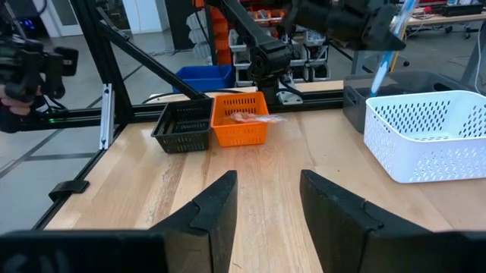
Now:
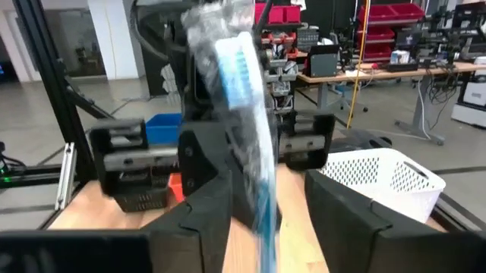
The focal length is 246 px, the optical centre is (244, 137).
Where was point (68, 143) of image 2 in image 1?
[106, 84]
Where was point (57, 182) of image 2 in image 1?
[99, 123]
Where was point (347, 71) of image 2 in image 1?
[394, 16]
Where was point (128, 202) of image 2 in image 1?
[170, 143]
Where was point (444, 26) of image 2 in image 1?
out of view
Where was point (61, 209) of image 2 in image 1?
[104, 149]
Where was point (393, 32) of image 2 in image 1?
out of view
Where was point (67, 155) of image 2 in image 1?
[105, 95]
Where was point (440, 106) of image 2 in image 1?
out of view
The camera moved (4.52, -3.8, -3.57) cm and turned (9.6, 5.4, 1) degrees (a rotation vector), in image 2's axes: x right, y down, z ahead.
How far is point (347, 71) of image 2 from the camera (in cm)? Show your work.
Same point in image 1: (394, 16)
Lens distortion: small
Without the rotation = (394, 16) rotated by (-9.6, -5.4, -1) degrees = (354, 66)
Disparity in x = 354 − 347 = 7 px, too small to triangulate
Depth ≈ 219.3 cm
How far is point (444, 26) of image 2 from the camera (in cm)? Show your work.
Same point in image 1: out of view, so can't triangulate
Depth ≈ 307.4 cm
